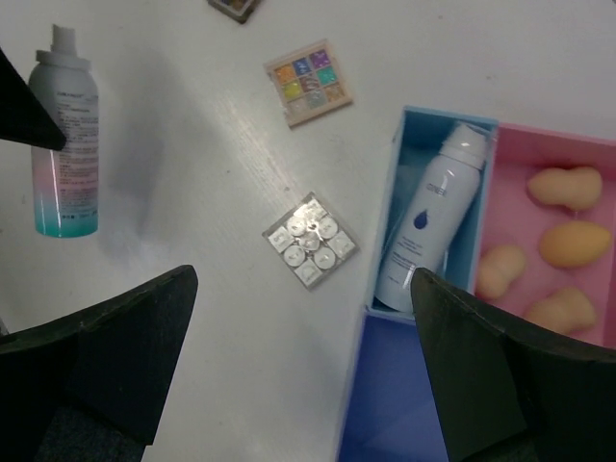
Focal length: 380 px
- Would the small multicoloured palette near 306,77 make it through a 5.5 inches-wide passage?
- Yes
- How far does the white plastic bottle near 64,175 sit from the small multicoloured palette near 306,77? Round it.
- 9 inches
